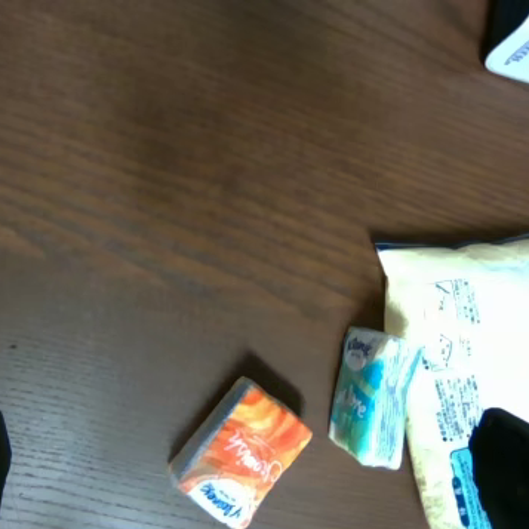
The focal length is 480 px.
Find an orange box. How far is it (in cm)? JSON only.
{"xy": [248, 443], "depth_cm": 27.5}
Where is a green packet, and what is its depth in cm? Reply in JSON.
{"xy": [378, 356], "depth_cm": 27.2}
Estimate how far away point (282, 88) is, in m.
0.312
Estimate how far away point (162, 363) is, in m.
0.297
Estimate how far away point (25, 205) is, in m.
0.282
